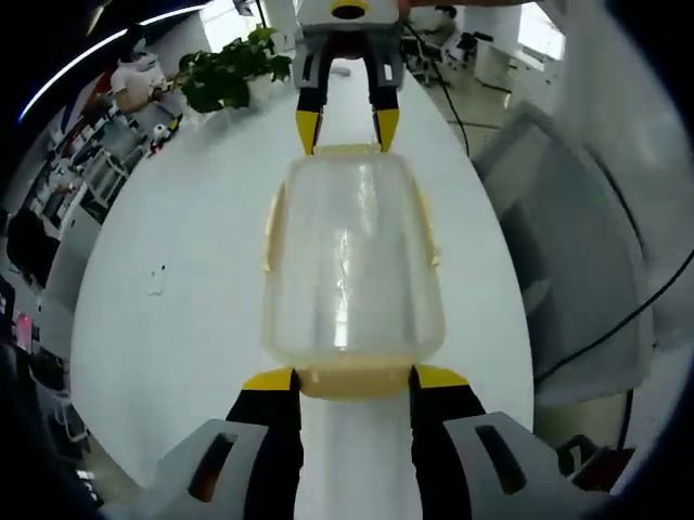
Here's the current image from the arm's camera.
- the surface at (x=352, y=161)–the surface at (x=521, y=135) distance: 316 mm
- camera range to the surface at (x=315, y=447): 194 mm
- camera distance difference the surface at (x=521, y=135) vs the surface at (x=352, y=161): 67 mm
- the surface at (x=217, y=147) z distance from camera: 487 mm
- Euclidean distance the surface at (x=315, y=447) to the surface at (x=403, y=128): 575 mm
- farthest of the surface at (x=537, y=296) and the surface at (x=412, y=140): The surface at (x=412, y=140)
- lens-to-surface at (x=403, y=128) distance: 433 mm
